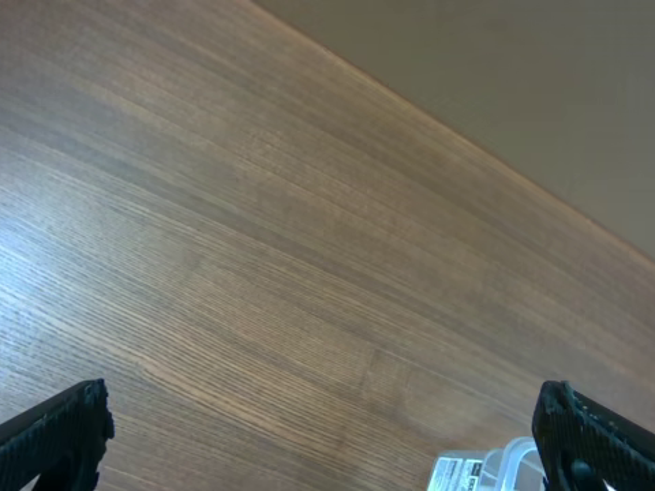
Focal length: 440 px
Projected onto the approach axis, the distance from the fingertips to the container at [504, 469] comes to 11.7 centimetres.
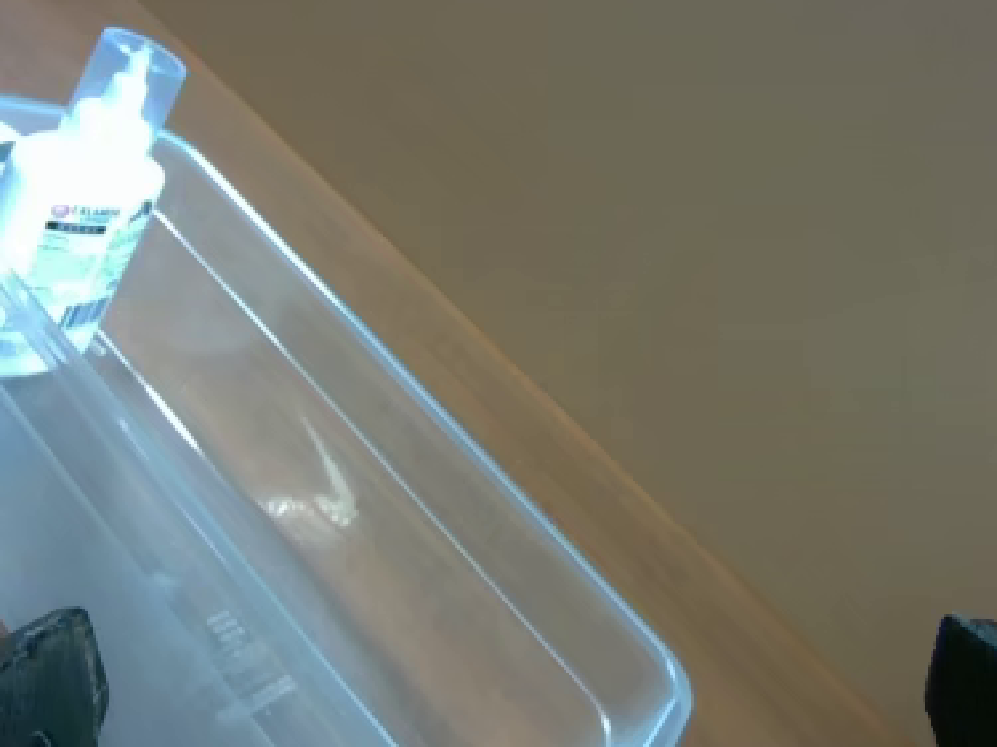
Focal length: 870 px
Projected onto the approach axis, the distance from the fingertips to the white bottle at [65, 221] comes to 22.4 centimetres.
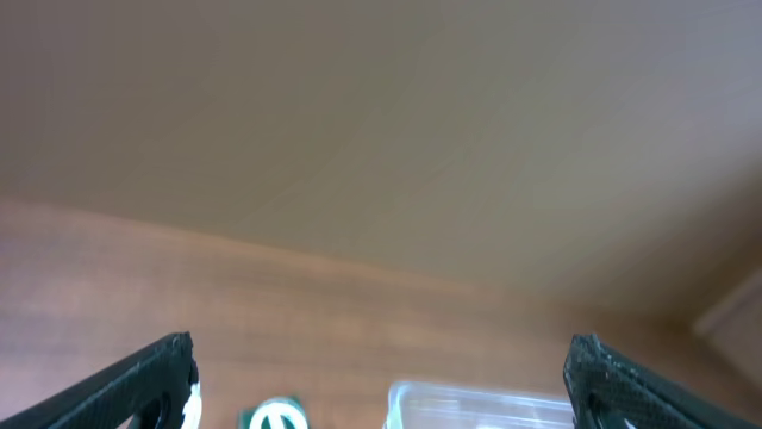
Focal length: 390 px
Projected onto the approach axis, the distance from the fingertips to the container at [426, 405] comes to 19.5 centimetres.
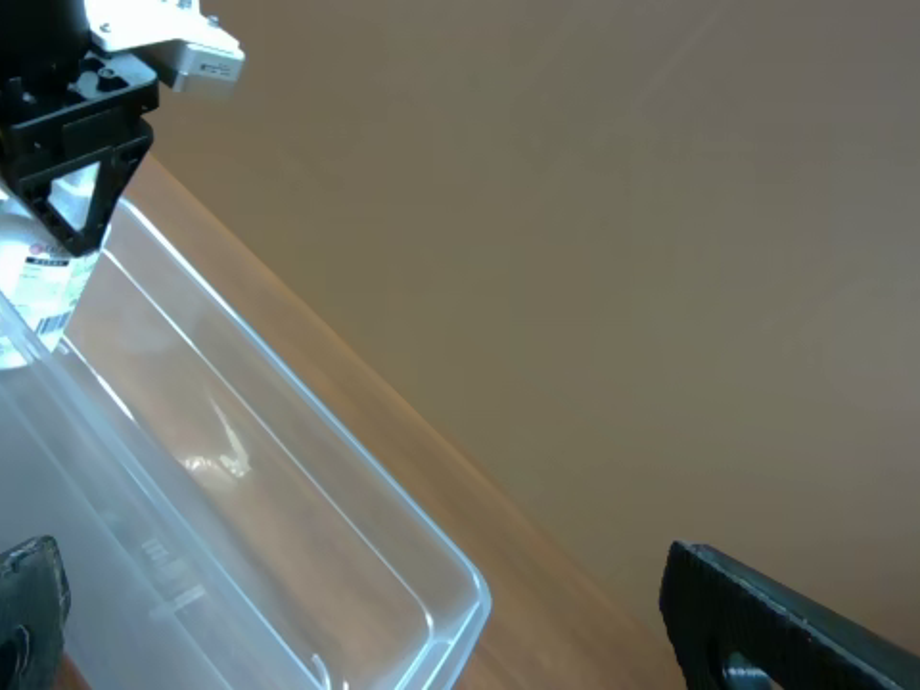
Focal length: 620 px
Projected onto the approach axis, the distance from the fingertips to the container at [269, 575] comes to 19.1 centimetres.
